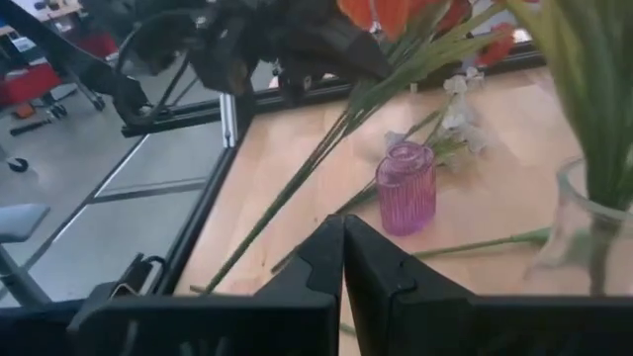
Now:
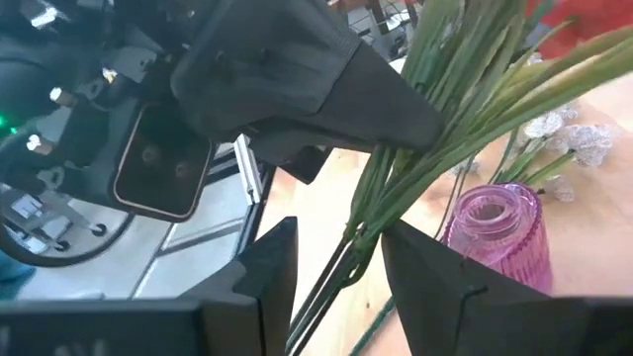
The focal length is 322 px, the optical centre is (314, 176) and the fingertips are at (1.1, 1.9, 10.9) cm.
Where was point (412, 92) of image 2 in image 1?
[382, 55]
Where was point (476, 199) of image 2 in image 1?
[399, 148]
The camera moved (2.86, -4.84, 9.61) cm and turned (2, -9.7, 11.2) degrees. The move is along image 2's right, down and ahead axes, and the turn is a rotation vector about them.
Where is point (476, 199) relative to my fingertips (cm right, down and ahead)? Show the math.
Match in image 1: (399, 148)
Lens distortion: small
With the camera's turn undone = (399, 148) rotated by (-2, 9.7, -11.2) degrees = (453, 136)
Disparity in y = 136 − 199 = -63 px
Pixels from centre = 136 − 176 = -40 px
Depth = (focal length × move down − pixels from centre × move ahead) ÷ disparity = (322 × (-4.84) − (-40) × 9.61) ÷ (-63) = (-1558.48 − (-384.4)) ÷ (-63) = -1174.08 ÷ (-63) = 18.6 cm
Right of the camera = (x − centre x) × depth ÷ focal length = (476 − 314) × 18.6 ÷ 322 = 9.4 cm
Down from the camera = (y − centre y) × depth ÷ focal length = (199 − 176) × 18.6 ÷ 322 = 1.3 cm
From the fingertips = (right, down, depth) − fingertips = (9.4, 1.3, 18.6) − (1.1, 1.9, 10.9) = (8.3, -0.6, 7.7) cm
Would the fingertips close on that exact spot? no
